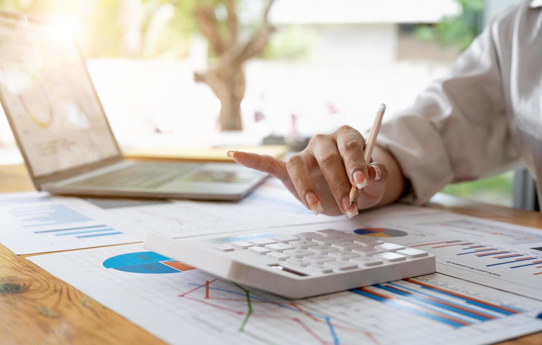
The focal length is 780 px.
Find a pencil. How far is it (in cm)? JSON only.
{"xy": [368, 148], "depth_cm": 60.8}
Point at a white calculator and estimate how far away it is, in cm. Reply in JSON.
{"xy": [297, 259], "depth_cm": 48.3}
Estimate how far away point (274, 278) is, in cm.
45.8
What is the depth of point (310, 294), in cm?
46.3
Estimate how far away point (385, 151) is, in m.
0.732
